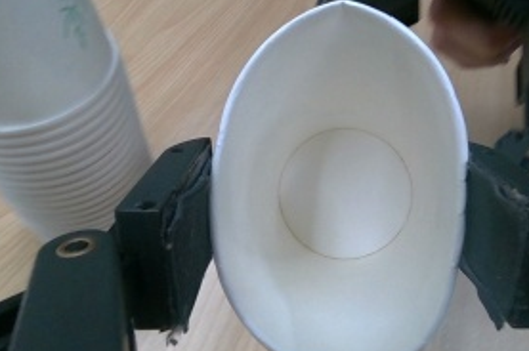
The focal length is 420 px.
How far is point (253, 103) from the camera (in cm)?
10.1
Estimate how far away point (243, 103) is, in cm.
9.8
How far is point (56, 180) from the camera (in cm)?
17.0
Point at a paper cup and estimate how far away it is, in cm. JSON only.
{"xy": [338, 224], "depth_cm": 13.9}
